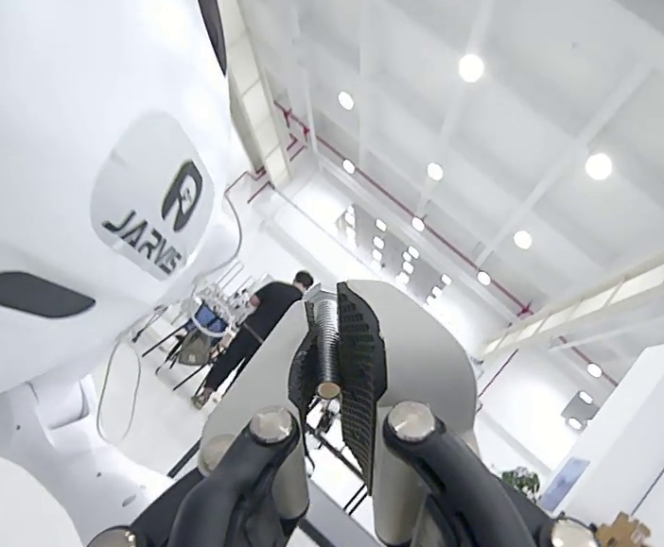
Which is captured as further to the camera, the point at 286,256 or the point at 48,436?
the point at 286,256

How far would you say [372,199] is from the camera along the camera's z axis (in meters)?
7.895

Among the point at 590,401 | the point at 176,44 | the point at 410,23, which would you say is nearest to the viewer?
the point at 176,44

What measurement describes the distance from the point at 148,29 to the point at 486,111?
5.761 m

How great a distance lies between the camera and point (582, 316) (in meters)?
5.535

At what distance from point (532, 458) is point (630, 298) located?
3.451 m

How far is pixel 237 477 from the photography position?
7.7 cm

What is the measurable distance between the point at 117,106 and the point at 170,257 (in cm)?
8.0

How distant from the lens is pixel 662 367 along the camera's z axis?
13.054ft

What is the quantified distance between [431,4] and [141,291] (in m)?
5.345

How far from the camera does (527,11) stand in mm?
4090

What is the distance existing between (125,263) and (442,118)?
6.207m

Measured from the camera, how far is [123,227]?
198 mm

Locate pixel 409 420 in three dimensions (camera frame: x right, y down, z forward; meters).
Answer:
(0.014, 0.029, 0.085)

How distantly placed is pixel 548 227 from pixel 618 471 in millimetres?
3359

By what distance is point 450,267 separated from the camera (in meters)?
7.707

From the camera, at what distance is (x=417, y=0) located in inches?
188.90

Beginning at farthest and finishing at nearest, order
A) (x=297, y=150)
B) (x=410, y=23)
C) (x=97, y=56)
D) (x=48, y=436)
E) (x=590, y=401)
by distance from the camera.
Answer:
(x=297, y=150) → (x=590, y=401) → (x=410, y=23) → (x=48, y=436) → (x=97, y=56)

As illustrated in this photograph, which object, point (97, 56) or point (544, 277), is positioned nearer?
point (97, 56)

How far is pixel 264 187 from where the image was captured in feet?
26.302

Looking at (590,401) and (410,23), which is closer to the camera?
(410,23)

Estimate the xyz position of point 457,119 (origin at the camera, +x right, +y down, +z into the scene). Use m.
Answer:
(1.519, -1.925, 5.734)

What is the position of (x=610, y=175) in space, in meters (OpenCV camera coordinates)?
(3.019, -1.093, 4.800)
